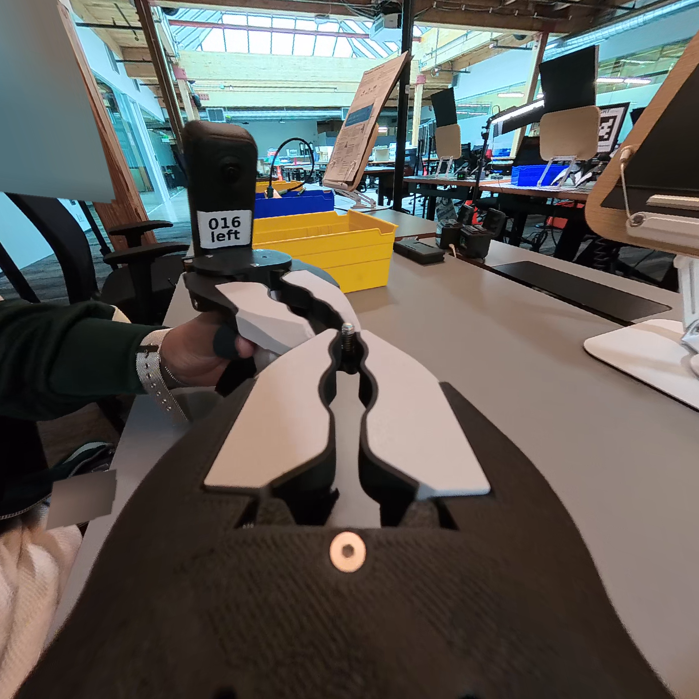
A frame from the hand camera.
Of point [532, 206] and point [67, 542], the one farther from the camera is point [532, 206].
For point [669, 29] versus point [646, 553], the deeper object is point [669, 29].
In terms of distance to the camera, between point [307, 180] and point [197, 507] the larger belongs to point [307, 180].
